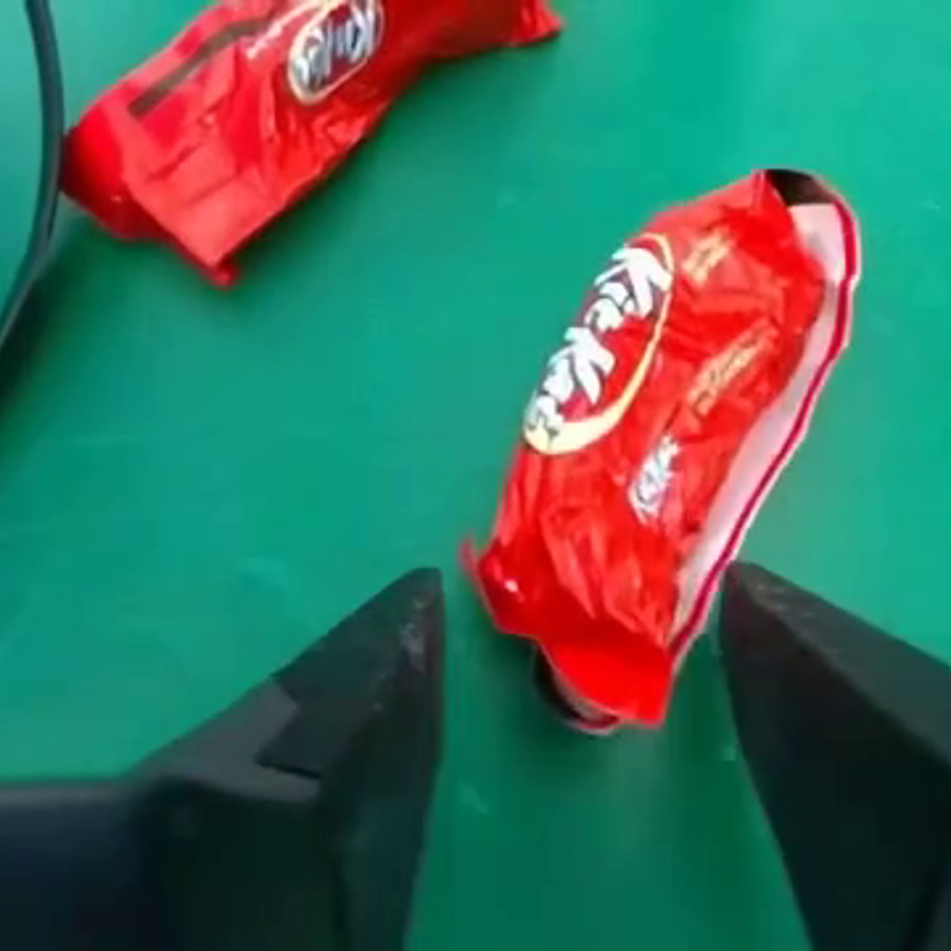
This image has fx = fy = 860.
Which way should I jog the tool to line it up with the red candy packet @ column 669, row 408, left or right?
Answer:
right
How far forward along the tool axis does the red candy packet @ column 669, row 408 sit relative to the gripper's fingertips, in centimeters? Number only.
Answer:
0.9
